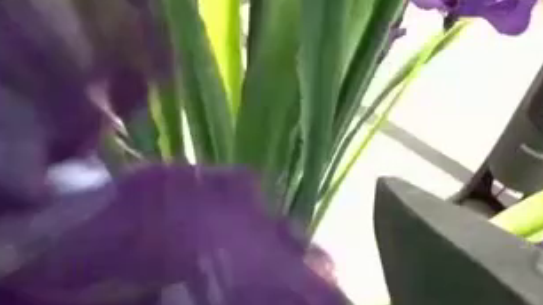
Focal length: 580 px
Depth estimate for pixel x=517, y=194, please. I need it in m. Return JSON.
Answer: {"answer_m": 1.4}
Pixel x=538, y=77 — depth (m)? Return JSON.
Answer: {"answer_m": 1.2}
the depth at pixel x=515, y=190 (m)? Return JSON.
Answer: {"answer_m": 1.3}
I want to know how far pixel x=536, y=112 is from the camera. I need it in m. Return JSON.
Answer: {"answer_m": 1.2}
